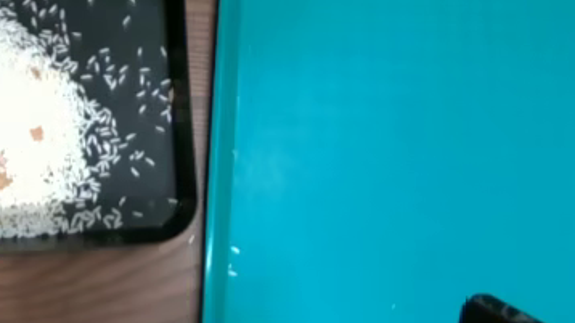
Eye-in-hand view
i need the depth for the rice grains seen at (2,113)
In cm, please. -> about 30.0 cm
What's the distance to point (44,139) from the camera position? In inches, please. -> about 12.0 in
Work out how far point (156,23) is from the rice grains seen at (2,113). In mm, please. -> about 115 mm
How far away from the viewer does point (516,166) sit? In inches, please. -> about 15.3 in
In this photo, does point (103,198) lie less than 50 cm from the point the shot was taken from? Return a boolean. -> true
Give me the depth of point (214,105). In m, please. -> about 0.330 m
